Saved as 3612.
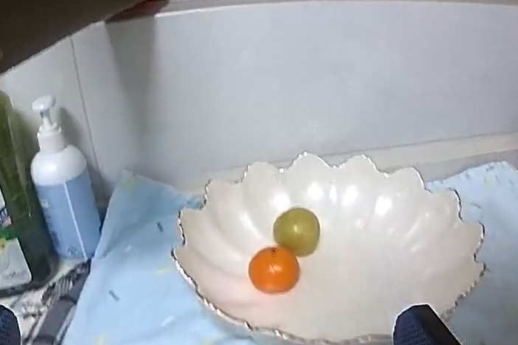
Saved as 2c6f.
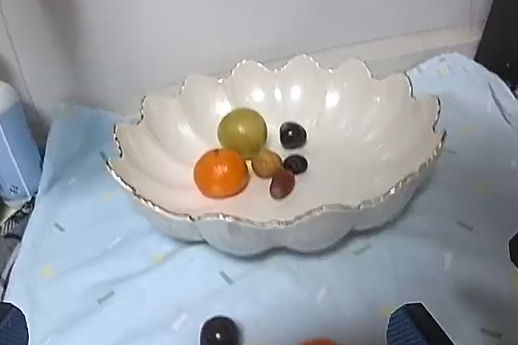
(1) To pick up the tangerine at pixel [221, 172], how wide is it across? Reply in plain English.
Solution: I'd estimate 4.7 cm.
